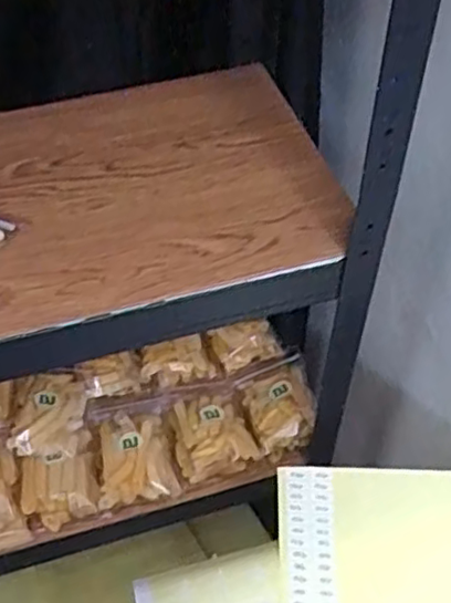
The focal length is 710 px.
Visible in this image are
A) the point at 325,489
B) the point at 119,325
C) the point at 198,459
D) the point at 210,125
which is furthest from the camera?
the point at 198,459

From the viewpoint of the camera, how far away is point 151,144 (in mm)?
702

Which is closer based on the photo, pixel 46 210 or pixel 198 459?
pixel 46 210

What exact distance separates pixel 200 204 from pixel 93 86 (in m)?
0.233

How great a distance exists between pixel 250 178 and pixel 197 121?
0.352 feet

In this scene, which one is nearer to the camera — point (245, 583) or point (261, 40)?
point (245, 583)

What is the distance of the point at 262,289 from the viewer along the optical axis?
0.597 metres

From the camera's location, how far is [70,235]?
0.620m

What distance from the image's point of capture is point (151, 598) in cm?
58.7

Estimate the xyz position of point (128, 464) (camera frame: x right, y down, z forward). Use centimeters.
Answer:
(-11.1, 18.7, 81.2)

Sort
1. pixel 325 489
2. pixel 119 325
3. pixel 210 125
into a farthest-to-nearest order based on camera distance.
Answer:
pixel 210 125, pixel 325 489, pixel 119 325

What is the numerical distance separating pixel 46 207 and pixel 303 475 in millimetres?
339

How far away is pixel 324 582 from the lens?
59.8 cm

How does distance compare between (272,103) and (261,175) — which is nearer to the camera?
(261,175)

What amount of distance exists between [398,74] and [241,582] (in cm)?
41.3

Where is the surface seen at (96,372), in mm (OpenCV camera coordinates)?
(-166, 91, 910)

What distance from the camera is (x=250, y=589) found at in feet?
1.911

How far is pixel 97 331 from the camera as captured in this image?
570 mm

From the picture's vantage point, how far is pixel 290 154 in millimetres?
692

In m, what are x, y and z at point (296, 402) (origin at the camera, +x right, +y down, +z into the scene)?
(0.086, 0.121, 0.858)

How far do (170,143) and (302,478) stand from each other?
346 millimetres

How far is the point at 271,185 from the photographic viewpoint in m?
0.658

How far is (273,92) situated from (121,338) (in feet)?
1.078
